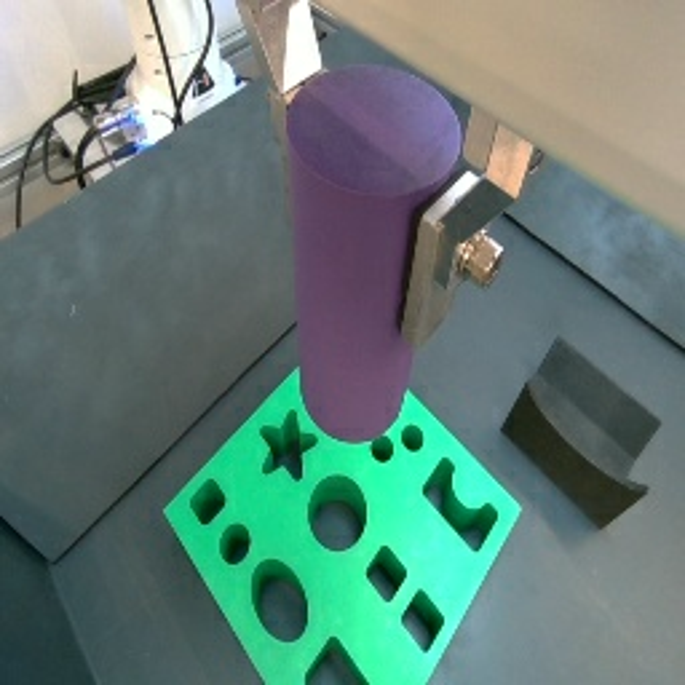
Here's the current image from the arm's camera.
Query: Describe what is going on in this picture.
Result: A gripper is holding a purple cylinder upright over a dark work surface. Below it is a green board with cut-out holes of various shapes, and a dark block with a curved face sits off to the right. White equipment with black cables is visible in the background.
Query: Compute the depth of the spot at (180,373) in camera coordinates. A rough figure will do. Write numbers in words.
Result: Forty-five centimetres.
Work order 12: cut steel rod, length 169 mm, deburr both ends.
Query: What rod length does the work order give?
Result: The work order gives a rod length of 169 mm.
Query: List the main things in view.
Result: Purple cylinder, metal gripper fingers, green board with holes, dark curved block, cables, white equipment
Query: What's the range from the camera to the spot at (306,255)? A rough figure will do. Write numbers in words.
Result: Thirteen centimetres.
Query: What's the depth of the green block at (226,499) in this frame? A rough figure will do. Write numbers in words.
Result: Thirty-eight centimetres.
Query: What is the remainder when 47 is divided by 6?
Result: 5
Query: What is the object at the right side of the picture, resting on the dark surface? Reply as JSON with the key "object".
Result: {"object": "dark block with a curved face"}
